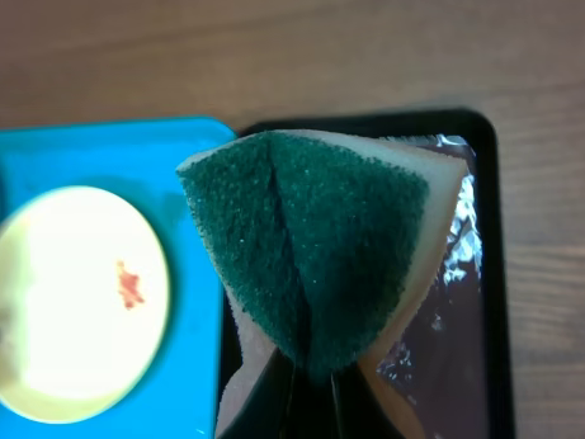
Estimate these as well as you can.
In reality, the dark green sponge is 4.5 cm wide.
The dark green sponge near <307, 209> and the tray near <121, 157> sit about 34.0 cm from each other.
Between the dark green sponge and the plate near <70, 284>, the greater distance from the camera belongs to the plate.
